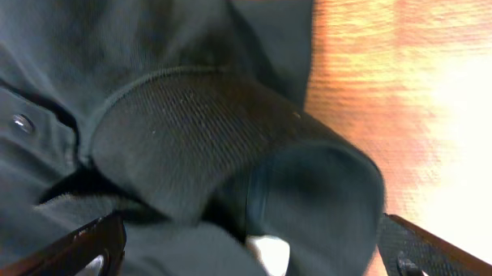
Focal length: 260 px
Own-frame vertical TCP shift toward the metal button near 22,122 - up
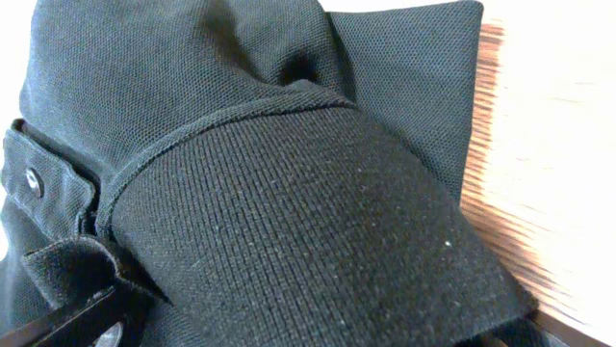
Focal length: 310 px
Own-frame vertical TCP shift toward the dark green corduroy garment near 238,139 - up
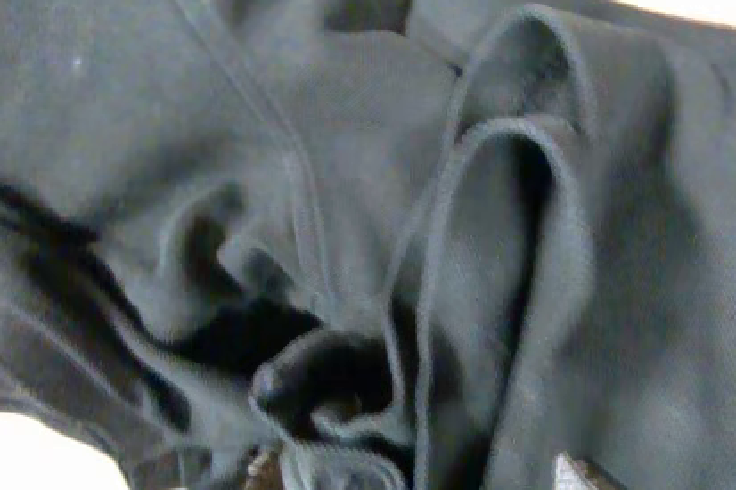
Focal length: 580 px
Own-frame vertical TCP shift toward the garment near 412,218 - up
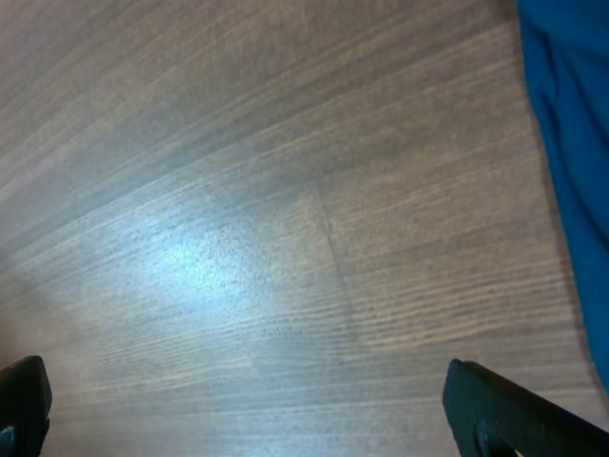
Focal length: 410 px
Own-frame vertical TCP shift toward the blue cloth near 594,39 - up
